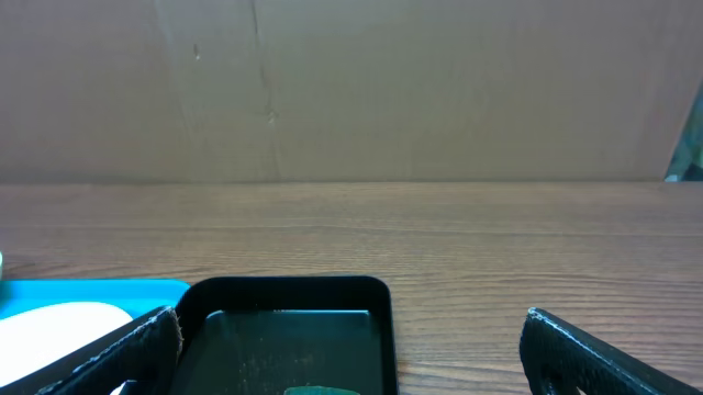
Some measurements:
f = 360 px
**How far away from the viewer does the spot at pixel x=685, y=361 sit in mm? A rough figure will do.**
288 mm

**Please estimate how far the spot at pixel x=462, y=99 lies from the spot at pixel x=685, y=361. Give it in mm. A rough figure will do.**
404 mm

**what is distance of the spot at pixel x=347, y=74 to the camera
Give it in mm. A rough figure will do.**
554 mm

